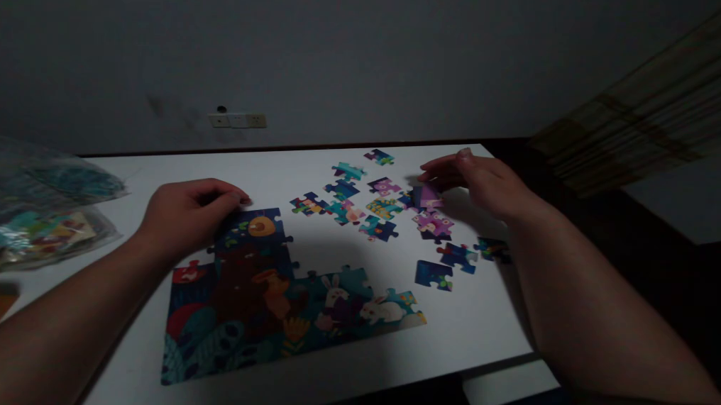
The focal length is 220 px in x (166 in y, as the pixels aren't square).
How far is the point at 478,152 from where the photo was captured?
20.44 inches

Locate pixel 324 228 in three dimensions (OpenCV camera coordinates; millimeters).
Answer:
(-52, 49, 303)

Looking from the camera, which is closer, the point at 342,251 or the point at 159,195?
the point at 159,195

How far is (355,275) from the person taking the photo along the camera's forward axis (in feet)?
0.867

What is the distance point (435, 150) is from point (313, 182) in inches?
12.03

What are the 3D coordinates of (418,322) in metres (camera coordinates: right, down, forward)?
(0.065, 0.180, 0.245)

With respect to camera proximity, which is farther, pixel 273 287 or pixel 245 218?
pixel 245 218

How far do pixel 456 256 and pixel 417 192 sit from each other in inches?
5.33

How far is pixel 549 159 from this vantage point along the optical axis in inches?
60.45

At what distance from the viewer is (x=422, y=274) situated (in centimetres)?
28.6

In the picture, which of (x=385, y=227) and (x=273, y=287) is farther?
(x=385, y=227)

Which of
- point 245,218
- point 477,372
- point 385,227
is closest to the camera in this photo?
point 245,218

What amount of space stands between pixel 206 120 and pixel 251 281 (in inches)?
44.49

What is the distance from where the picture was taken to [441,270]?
0.979 feet

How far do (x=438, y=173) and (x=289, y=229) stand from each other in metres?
0.254

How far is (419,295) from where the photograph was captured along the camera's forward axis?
267mm

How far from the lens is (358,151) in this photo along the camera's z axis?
0.440 m

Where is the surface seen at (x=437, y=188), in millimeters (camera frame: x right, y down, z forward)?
(116, -27, 367)

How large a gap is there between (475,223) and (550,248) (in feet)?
0.342

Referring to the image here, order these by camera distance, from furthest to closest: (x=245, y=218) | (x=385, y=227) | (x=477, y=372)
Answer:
(x=477, y=372), (x=385, y=227), (x=245, y=218)

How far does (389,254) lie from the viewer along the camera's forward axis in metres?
0.297

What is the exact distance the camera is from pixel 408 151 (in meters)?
0.483

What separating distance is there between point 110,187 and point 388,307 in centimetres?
41.9
